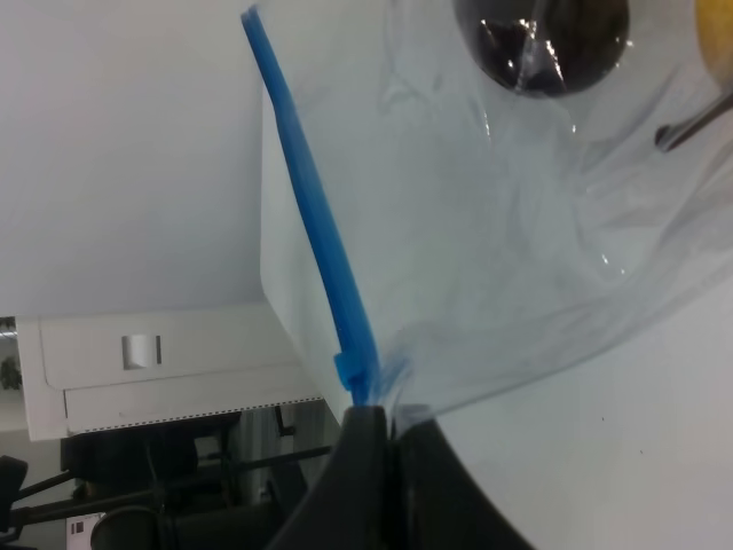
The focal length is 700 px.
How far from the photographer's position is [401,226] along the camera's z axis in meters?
0.446

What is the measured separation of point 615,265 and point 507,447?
0.359 feet

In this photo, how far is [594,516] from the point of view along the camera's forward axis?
0.285 metres

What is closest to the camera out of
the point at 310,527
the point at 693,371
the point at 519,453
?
the point at 310,527

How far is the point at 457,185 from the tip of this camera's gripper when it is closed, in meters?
0.285

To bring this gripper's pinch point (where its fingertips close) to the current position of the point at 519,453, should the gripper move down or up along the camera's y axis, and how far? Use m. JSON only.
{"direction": "down", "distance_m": 0.054}

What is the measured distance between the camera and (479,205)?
370mm

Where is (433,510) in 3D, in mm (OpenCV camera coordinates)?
(8, 28, 85)

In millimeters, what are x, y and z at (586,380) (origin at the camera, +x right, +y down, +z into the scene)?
(88, 42, 282)

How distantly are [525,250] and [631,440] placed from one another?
0.342ft

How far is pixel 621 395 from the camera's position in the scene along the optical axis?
0.870 feet

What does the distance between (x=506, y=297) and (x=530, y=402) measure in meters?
0.055

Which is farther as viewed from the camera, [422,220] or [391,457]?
[422,220]

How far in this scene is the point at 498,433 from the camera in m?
0.344

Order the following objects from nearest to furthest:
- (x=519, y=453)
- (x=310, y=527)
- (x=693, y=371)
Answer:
(x=310, y=527) < (x=693, y=371) < (x=519, y=453)

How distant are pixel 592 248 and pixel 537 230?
3.6 centimetres

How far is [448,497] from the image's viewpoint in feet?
0.287

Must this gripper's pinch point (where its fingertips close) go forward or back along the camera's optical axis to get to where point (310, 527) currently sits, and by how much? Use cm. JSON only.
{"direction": "back", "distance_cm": 4.0}

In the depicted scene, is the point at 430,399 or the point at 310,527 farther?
the point at 430,399

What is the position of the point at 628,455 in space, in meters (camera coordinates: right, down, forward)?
(0.097, 0.068, 0.265)

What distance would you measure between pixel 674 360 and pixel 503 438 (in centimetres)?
11.8

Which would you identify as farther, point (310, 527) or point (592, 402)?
point (592, 402)

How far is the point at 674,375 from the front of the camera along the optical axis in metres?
0.242

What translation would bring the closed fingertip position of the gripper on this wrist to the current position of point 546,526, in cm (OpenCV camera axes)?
(7.7, 8.2, 19.4)

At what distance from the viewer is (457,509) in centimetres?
8.5

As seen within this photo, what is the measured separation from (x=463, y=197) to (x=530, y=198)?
2.44 inches

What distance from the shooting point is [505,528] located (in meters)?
0.082
